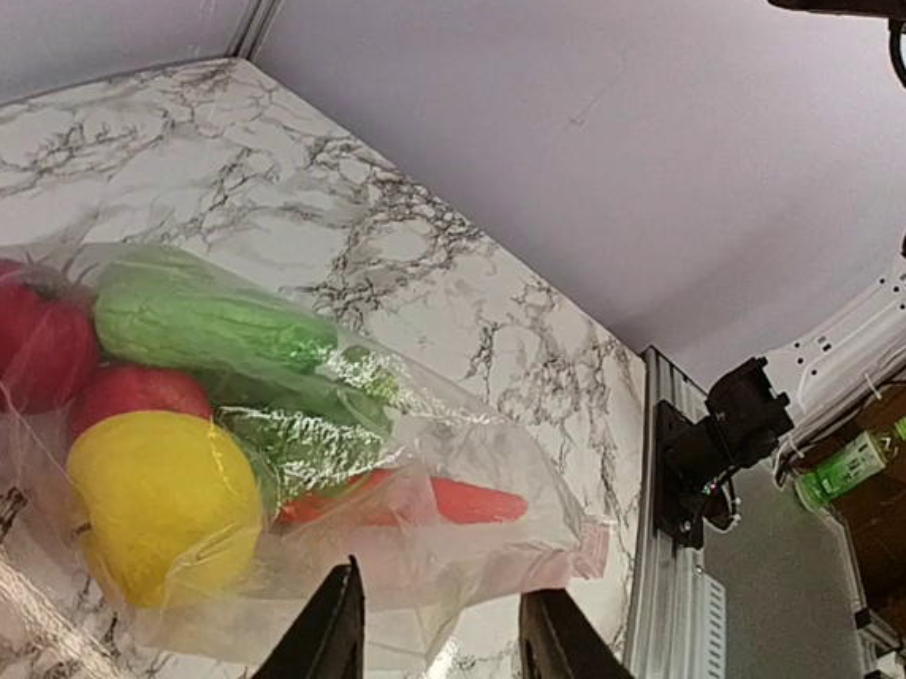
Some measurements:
(1) How much lateral travel brings the tool tip in line with the yellow fruit in centimeters? Leave out the unit. Use signs: + is right.
Solution: -9.0
(2) What is the remaining forward travel for the fingers to reach the yellow fruit in centimeters? Leave out the unit.
Solution: 5.3
